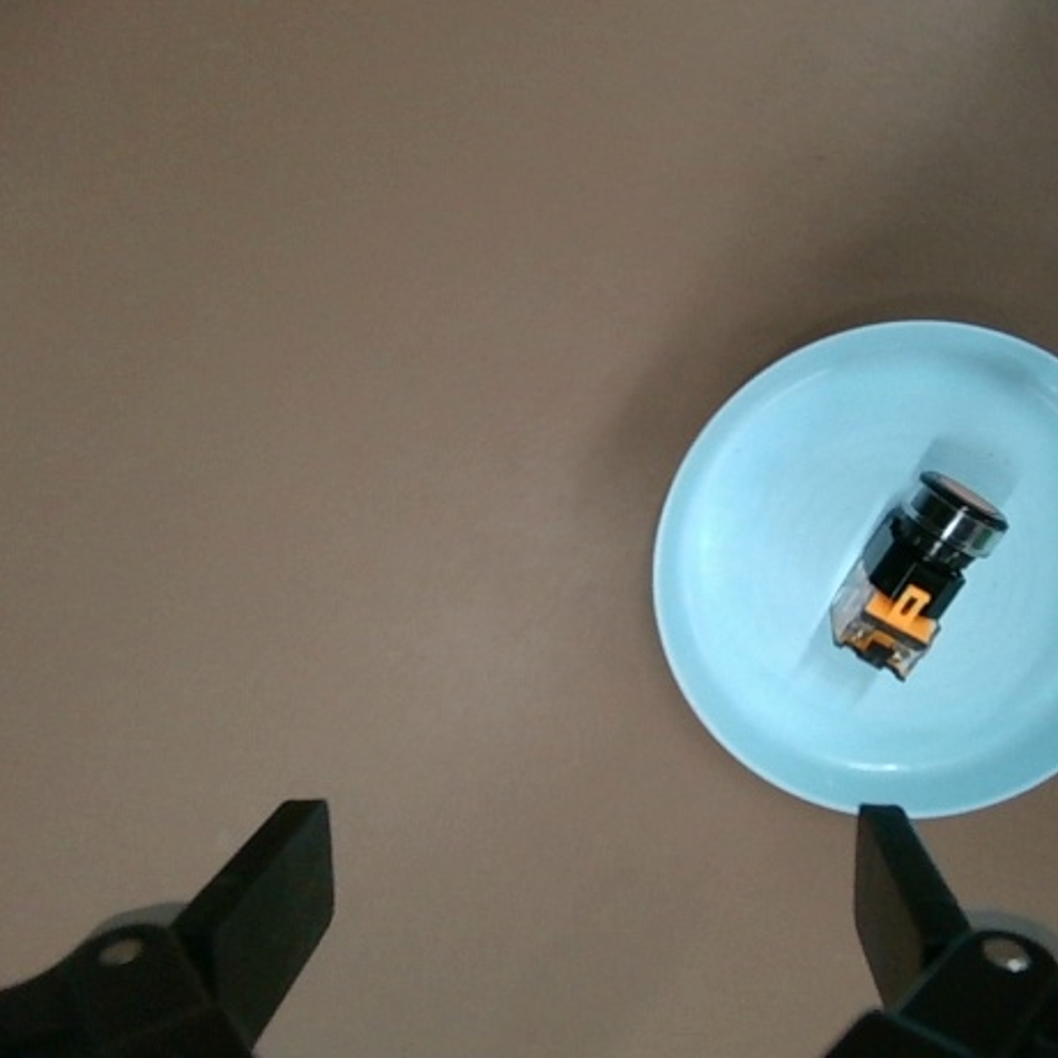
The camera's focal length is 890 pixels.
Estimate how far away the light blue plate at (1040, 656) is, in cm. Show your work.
Real size ~ 18.4 cm
Edge pixels: (913, 323), (913, 813)
Size in the image = 813 - 323 = 490 px
Distance = focal length * real size / size in the image = 890 * 18.4 / 490 = 33.4 cm
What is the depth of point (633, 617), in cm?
35.2
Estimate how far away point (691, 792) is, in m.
0.363
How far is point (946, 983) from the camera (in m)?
0.099
